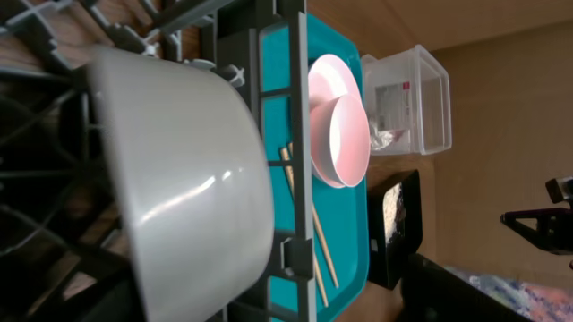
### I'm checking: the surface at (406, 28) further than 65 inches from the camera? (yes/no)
no

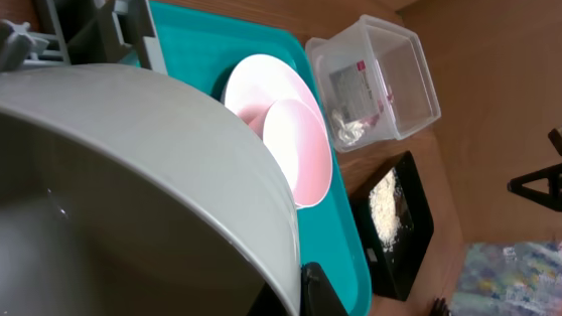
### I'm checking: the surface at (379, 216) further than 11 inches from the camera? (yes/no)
yes

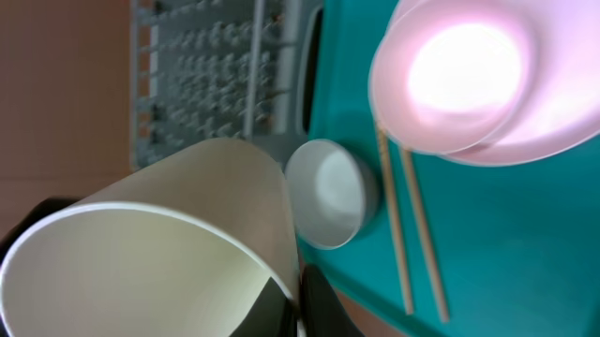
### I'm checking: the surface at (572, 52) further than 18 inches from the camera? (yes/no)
no

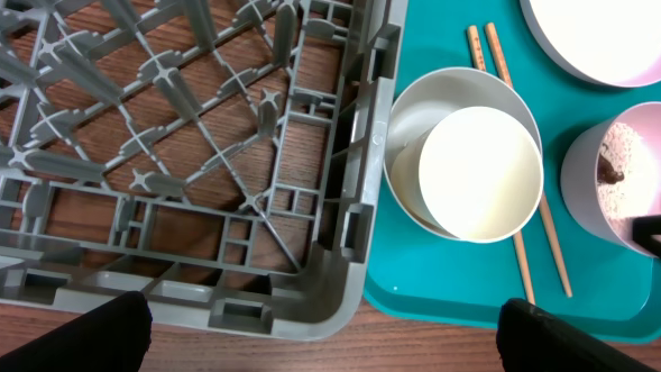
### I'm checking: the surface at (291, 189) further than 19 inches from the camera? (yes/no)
no

